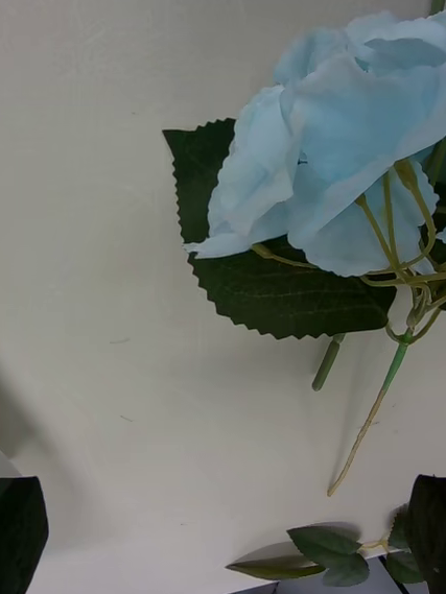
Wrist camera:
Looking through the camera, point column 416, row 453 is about 26.9 centimetres away.
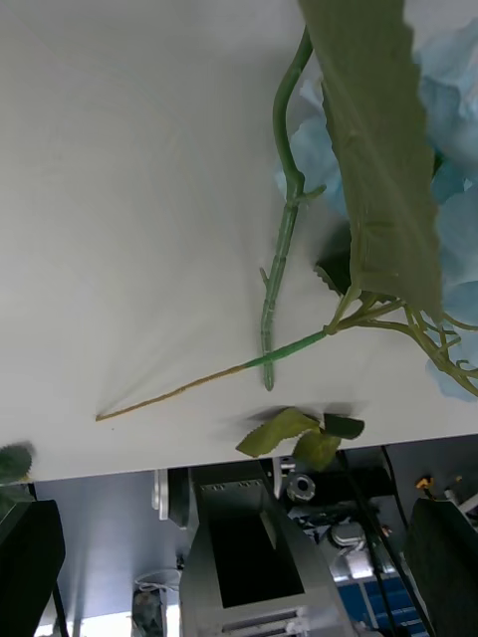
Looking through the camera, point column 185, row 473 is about 54.6 centimetres away.
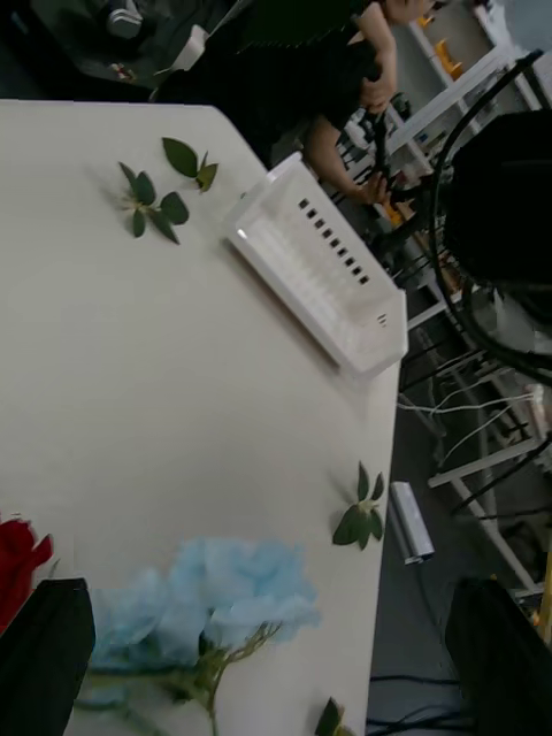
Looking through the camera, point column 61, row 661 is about 9.5 centimetres away.
